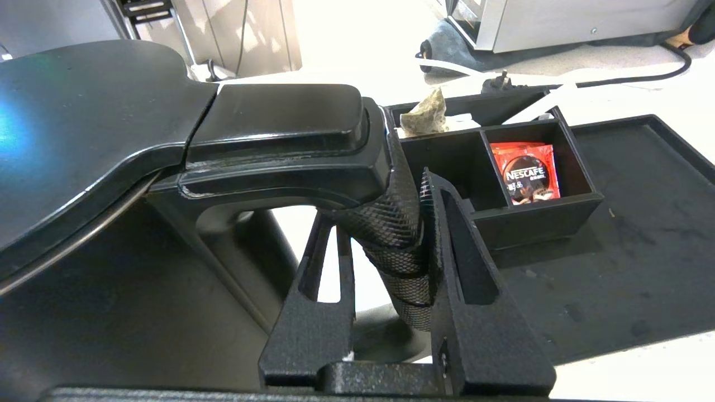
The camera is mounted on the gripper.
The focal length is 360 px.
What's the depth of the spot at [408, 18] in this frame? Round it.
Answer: About 70 cm.
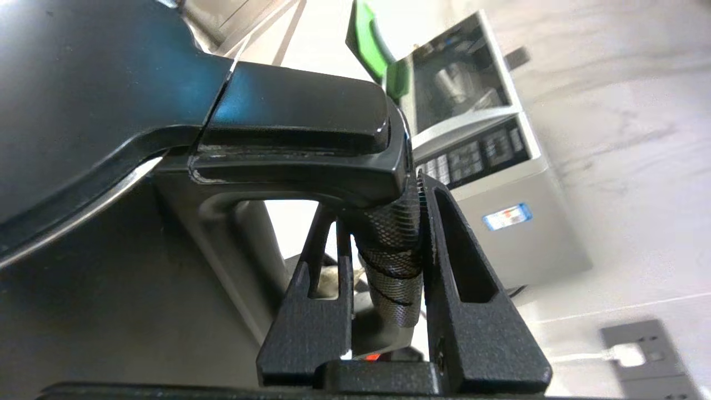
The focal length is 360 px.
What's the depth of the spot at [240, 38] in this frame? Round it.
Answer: About 154 cm.
